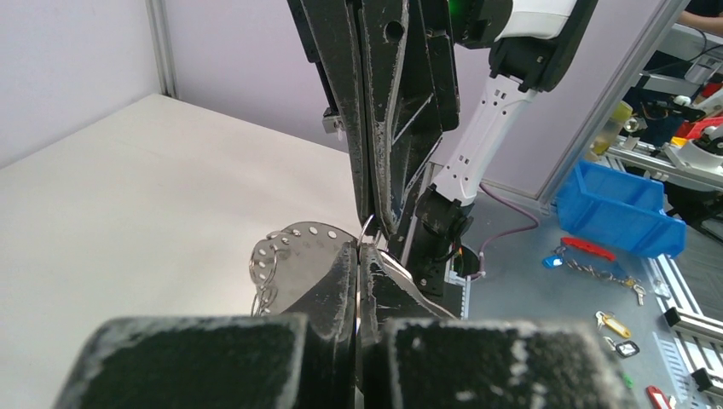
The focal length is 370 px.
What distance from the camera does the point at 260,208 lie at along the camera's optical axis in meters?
0.708

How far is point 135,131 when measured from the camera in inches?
32.09

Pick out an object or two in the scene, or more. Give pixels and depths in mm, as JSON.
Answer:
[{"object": "blue bin", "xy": [617, 209], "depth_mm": 741}]

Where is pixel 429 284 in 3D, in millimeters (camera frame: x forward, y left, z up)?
(624, -112, -133)

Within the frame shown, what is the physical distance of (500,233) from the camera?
779mm

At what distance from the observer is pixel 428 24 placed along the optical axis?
0.577 ft

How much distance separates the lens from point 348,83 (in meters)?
0.151

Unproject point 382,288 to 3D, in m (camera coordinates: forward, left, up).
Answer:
(0.095, -0.005, -0.021)

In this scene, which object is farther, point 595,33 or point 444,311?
point 595,33

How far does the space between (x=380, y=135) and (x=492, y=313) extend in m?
0.552

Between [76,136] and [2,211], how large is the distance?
9.22 inches

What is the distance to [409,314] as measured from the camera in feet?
0.258

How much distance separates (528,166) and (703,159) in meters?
0.734

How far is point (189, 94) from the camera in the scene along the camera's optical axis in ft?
3.282

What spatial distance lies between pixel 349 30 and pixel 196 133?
2.644 feet

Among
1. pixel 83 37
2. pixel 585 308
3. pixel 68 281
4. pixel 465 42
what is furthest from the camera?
pixel 83 37

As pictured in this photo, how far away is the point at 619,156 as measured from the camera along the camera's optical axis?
3.789 feet

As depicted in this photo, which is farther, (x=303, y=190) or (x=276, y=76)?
(x=276, y=76)
